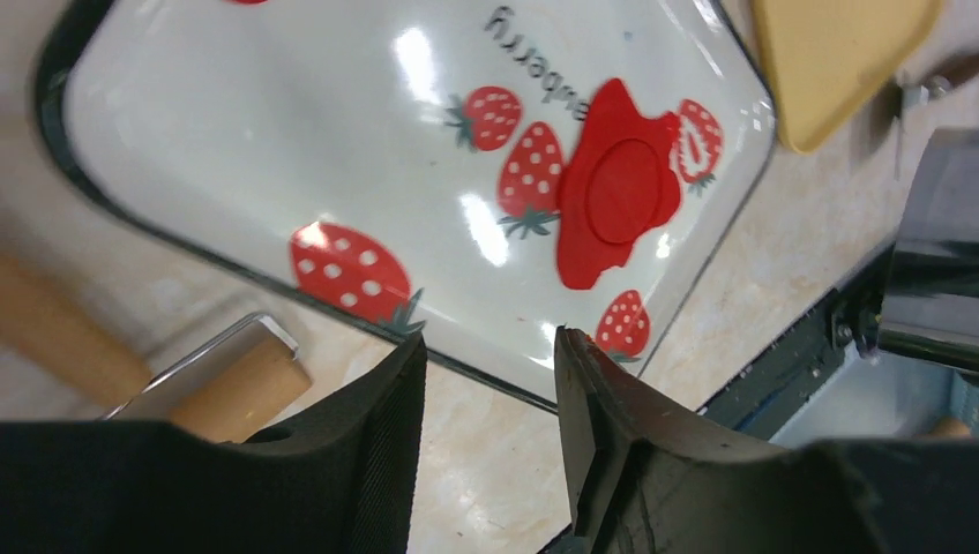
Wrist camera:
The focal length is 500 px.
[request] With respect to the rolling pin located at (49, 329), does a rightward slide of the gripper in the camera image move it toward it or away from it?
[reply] away from it
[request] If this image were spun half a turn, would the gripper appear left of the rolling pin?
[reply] yes
